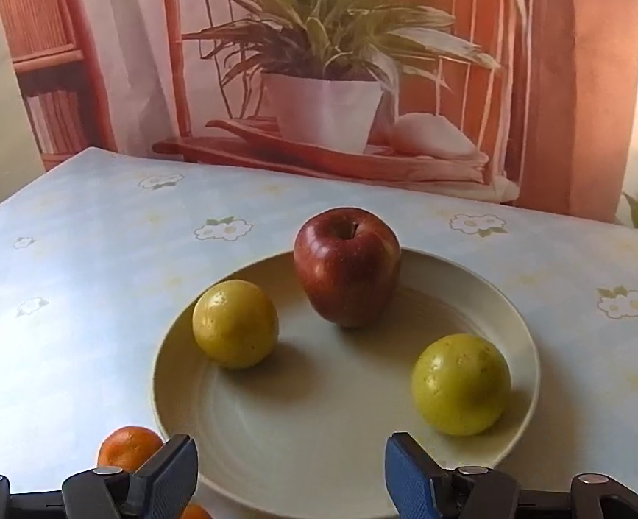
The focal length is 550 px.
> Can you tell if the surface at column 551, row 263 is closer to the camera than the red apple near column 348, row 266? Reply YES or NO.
NO
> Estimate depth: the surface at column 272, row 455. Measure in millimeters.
246
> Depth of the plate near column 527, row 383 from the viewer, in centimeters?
24.4
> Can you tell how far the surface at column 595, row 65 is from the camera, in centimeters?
44.7
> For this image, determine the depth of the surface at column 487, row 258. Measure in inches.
14.8
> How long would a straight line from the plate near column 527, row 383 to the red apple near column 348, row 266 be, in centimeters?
10.9
